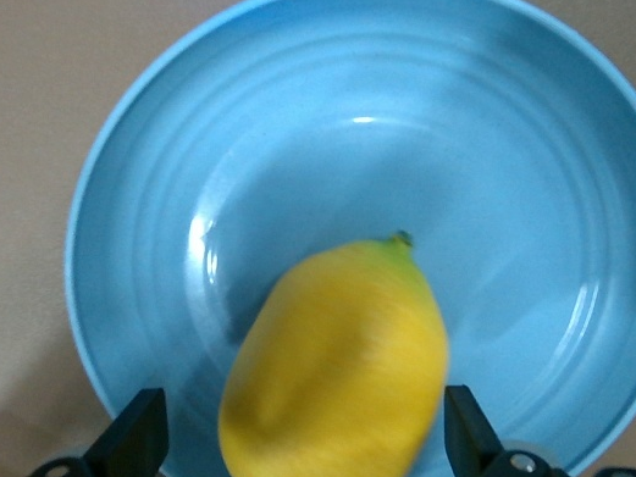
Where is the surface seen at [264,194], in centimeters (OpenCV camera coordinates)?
(-1.9, -1.6, 16.9)

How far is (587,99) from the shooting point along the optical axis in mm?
141

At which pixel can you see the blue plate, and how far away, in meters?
[518, 208], 0.162 meters

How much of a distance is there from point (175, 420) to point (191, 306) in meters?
0.044

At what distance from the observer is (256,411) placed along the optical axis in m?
0.137

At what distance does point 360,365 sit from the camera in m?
0.132

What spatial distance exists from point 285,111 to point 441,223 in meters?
0.067

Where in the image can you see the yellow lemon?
[335, 380]

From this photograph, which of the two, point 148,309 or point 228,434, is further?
point 148,309

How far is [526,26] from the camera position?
138mm

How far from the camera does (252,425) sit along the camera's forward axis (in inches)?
5.39

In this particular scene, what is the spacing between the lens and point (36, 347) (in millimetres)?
200

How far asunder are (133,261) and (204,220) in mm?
29

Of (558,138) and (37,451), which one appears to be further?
(37,451)

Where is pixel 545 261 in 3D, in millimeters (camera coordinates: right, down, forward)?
(82, 8, 167)

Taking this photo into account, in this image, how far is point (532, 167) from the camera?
6.13 inches

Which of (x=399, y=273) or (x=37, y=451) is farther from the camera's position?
(x=37, y=451)

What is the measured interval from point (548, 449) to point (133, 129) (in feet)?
0.625

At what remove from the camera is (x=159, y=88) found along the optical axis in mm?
147
